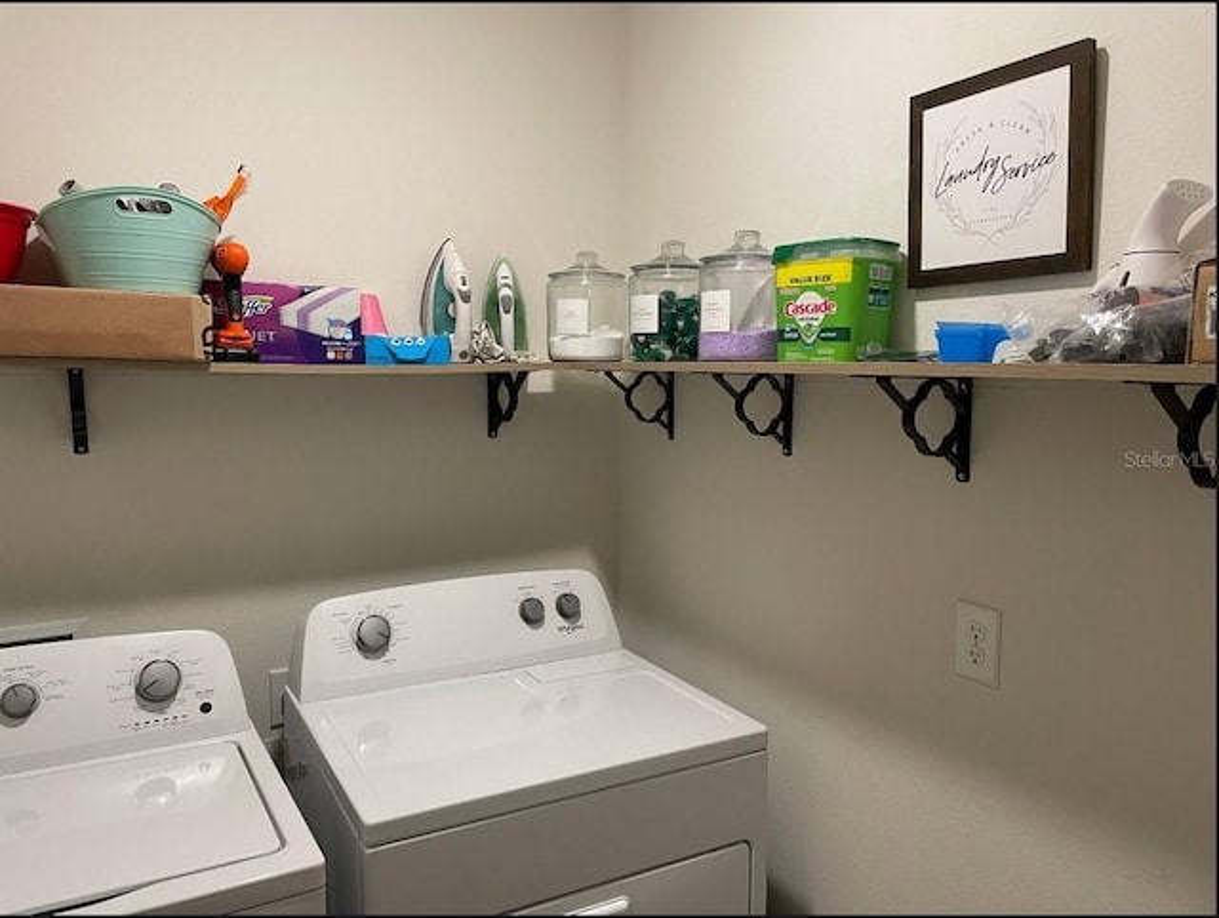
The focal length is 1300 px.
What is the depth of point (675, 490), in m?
3.22
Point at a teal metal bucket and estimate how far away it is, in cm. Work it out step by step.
Location: (130, 239)
Edge pixels: (35, 227), (212, 246)
Span in the image = sqrt((212 - 35)^2 + (246 - 227)^2) = 178 px
Actual span ≈ 33.2 cm
Depth = focal length * actual span / span in the image = 1300 * 33.2 / 178 = 242.5 cm
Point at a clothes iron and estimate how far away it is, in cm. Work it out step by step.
Location: (448, 301)
Edge pixels: (442, 242), (456, 362)
Span in the image = sqrt((456 - 442)^2 + (362 - 242)^2) = 121 px
Actual span ≈ 27.6 cm
Depth = focal length * actual span / span in the image = 1300 * 27.6 / 121 = 296.5 cm
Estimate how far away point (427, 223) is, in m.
3.06
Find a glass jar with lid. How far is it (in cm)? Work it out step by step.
Location: (738, 301)
Edge pixels: (734, 359), (743, 231)
Span in the image = sqrt((743 - 734)^2 + (359 - 231)^2) = 128 px
Actual span ≈ 26.4 cm
Depth = focal length * actual span / span in the image = 1300 * 26.4 / 128 = 268.1 cm
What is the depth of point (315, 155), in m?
2.91
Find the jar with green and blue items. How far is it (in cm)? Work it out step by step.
Location: (665, 305)
Edge pixels: (661, 360), (669, 240)
Span in the image = sqrt((669 - 661)^2 + (360 - 240)^2) = 120 px
Actual span ≈ 26.1 cm
Depth = focal length * actual span / span in the image = 1300 * 26.1 / 120 = 282.8 cm
